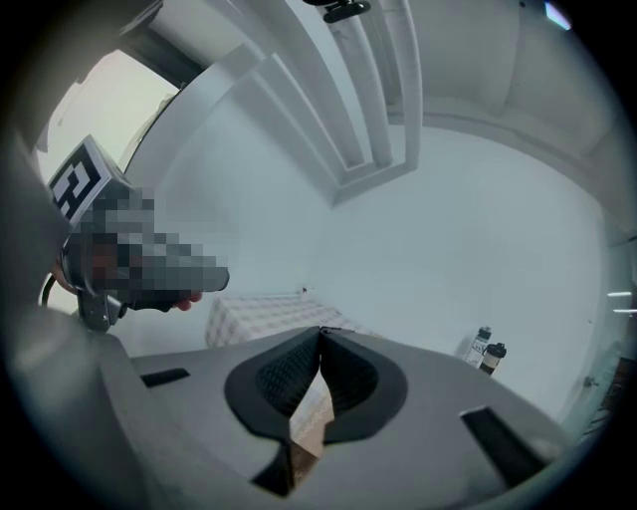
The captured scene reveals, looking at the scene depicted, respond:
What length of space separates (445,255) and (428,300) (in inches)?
10.50

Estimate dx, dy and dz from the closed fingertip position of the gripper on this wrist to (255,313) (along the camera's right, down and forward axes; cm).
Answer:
(-24.0, 18.3, 42.4)

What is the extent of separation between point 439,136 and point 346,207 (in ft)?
3.214

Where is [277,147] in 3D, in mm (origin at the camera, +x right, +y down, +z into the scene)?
(-194, -480, 598)

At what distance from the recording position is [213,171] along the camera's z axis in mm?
421

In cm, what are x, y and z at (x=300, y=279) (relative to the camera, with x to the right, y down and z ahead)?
(-12.7, 18.1, 97.5)

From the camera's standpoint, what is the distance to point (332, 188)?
1.053 m

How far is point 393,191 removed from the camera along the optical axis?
0.911 metres

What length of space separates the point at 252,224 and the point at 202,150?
0.340m

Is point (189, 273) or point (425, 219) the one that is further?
point (425, 219)

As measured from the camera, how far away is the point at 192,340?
1.510 feet

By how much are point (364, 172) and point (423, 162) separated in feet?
1.443

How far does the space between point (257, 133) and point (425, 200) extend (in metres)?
0.984

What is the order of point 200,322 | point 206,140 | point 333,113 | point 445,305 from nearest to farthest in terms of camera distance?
1. point 206,140
2. point 200,322
3. point 445,305
4. point 333,113

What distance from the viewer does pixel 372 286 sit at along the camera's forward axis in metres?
0.842

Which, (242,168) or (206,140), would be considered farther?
(242,168)

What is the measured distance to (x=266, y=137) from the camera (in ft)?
1.764

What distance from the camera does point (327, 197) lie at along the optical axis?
40.28 inches

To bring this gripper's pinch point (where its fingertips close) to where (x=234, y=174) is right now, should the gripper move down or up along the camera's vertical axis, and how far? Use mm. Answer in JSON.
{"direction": "up", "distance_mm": 344}

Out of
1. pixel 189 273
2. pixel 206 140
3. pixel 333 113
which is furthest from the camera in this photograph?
pixel 333 113

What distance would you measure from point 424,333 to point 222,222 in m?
1.085

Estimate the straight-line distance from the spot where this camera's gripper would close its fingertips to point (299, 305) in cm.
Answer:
74.5

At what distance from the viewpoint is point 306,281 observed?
1.032 meters

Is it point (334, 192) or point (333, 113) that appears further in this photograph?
point (334, 192)

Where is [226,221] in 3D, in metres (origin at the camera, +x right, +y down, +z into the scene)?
(-0.353, -0.115, 0.512)

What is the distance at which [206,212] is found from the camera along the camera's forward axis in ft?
1.449

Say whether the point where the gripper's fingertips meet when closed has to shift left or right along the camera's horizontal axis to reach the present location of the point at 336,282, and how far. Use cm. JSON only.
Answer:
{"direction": "right", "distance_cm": 12.0}
